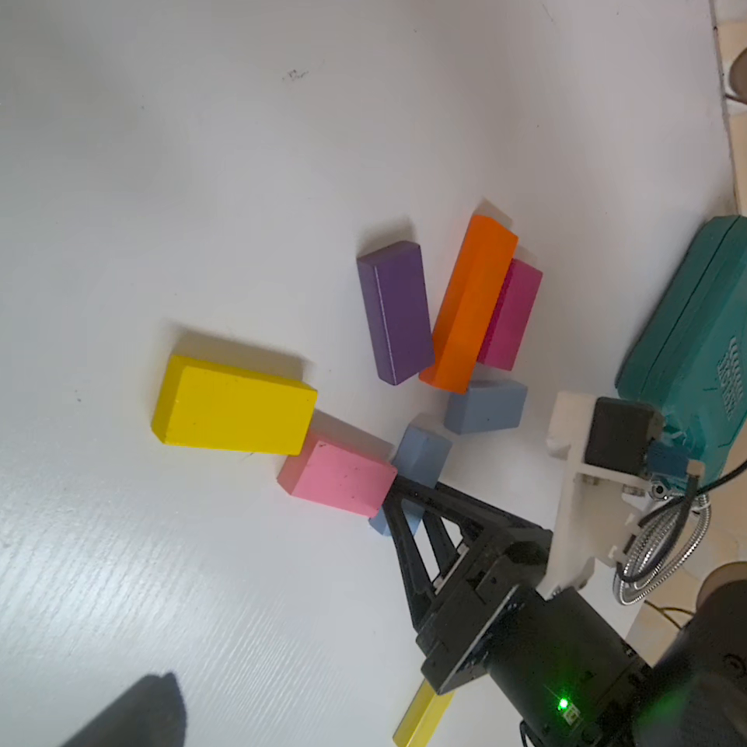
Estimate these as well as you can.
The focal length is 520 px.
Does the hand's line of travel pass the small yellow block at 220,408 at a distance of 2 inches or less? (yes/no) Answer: No
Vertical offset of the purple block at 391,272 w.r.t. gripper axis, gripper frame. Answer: 1.3 inches up
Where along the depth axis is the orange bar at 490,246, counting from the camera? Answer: About 10.9 inches
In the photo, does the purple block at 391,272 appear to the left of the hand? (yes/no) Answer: Yes
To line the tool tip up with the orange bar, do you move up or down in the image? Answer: Up
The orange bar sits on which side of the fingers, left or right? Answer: Right
